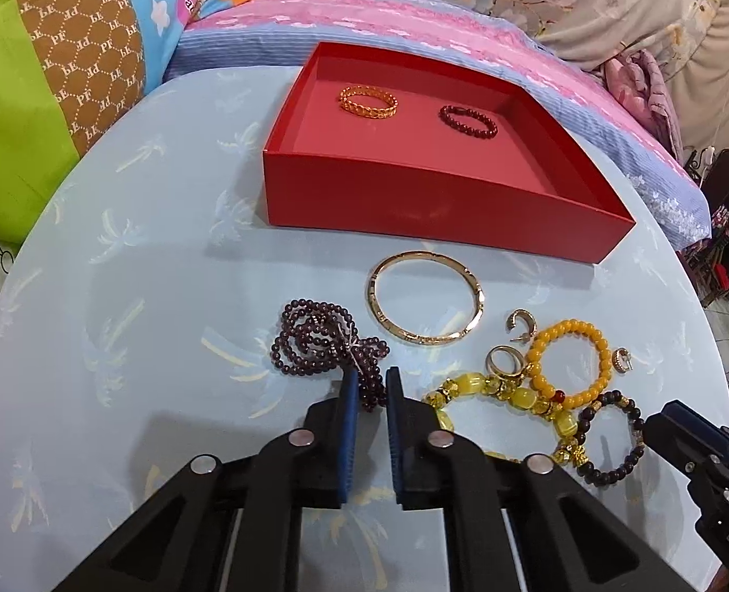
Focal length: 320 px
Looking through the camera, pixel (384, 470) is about 4.6 inches away.
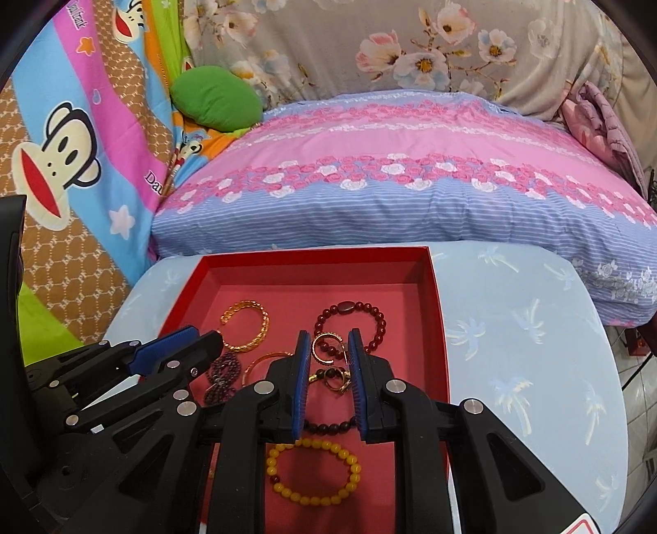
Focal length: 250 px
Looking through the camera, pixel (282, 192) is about 14.0 inches away.
